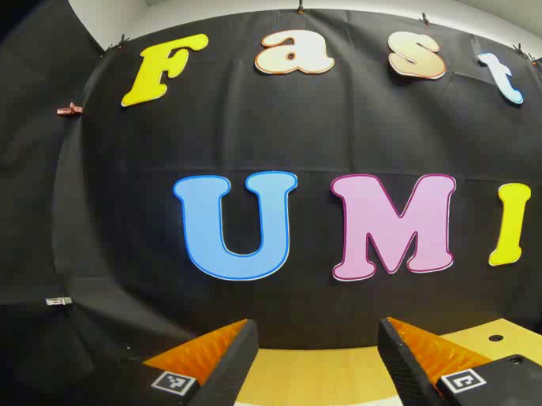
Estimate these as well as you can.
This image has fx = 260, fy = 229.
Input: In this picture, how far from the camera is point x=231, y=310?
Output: 68.5 centimetres.
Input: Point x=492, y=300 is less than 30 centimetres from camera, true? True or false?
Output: False.
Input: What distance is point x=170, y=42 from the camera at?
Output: 77.1 centimetres.
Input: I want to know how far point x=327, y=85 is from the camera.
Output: 66.4 centimetres.
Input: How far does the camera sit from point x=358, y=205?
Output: 62.3 centimetres.
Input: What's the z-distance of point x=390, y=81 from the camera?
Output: 63.1 centimetres.
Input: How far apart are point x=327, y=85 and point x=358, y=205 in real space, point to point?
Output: 41.4 centimetres.
